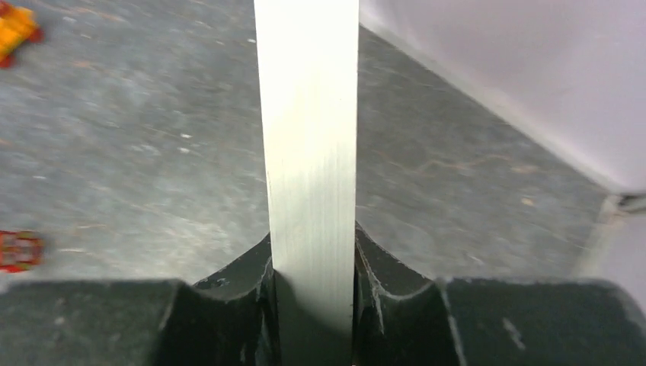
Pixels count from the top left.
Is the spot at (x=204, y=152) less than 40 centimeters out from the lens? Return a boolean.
False
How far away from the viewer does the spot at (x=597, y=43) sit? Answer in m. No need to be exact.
Maybe 0.39 meters.
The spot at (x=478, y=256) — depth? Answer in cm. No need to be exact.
It's about 49 centimeters away.
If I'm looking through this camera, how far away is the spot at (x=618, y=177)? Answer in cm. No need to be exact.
It's about 51 centimeters away.
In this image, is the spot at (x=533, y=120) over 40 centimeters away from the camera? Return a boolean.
True
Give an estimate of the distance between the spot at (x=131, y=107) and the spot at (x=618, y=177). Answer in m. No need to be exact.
Estimated: 0.79 meters.
